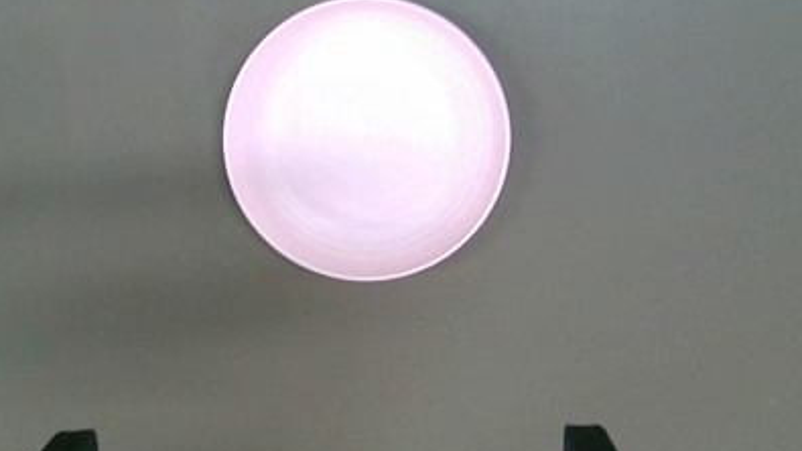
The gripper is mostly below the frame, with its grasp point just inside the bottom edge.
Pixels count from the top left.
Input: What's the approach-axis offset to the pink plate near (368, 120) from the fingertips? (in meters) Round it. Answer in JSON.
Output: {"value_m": 0.40}
